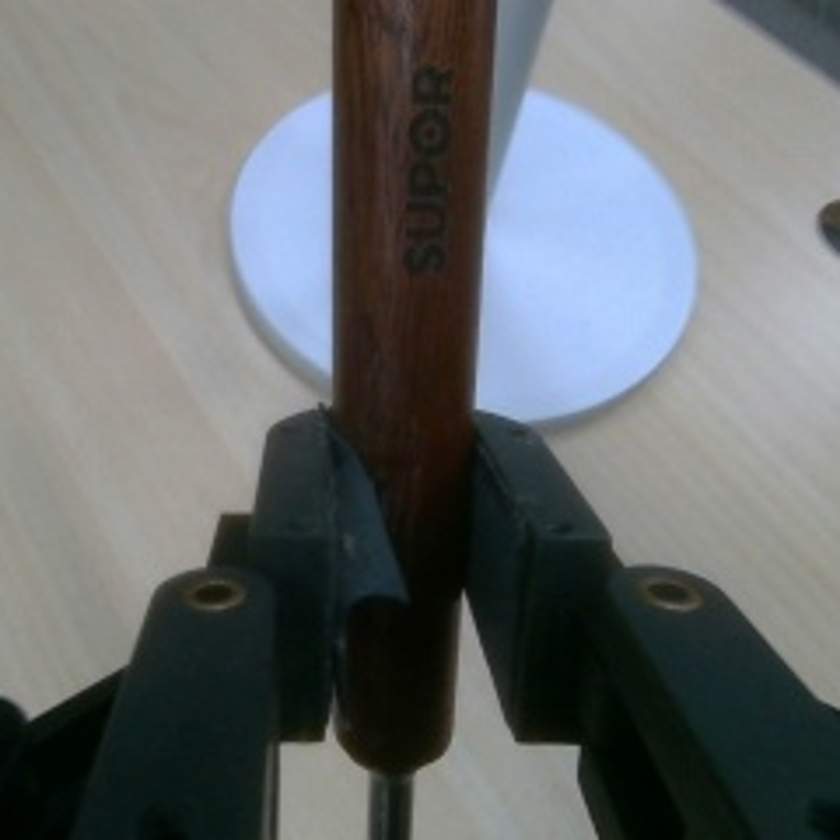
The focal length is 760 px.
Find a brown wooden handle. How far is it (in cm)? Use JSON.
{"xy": [414, 43], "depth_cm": 7.9}
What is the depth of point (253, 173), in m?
0.35
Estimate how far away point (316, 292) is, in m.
0.32
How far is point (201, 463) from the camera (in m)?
0.29
